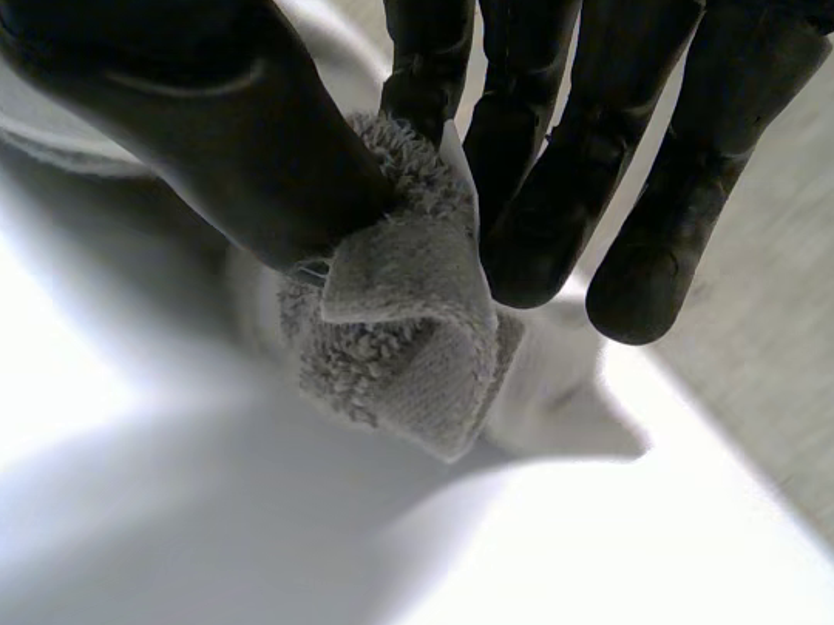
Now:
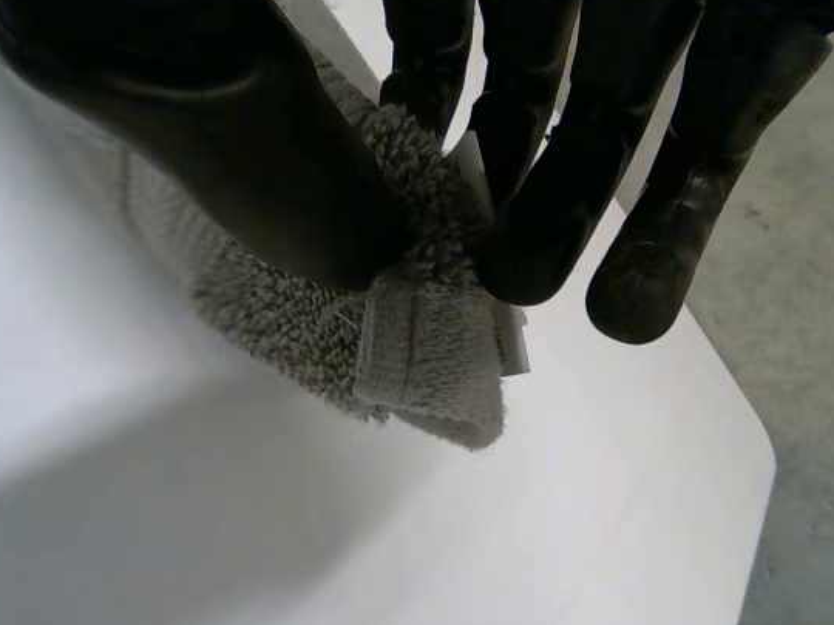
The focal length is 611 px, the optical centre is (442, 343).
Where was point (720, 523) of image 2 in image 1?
out of view
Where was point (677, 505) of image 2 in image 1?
out of view
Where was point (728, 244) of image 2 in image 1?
out of view
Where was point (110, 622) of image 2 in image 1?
out of view
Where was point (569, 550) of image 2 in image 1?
out of view
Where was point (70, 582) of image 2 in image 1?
out of view
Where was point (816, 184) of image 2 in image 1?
out of view
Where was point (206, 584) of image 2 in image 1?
out of view
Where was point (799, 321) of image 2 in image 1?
out of view
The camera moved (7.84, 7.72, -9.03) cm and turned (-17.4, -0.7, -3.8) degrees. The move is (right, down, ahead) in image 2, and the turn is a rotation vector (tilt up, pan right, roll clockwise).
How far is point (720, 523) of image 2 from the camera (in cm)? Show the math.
In image 1: out of view, so can't triangulate
Depth ~ 50.3 cm
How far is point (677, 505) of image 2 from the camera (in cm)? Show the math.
In image 1: out of view, so can't triangulate
Depth ~ 47.1 cm
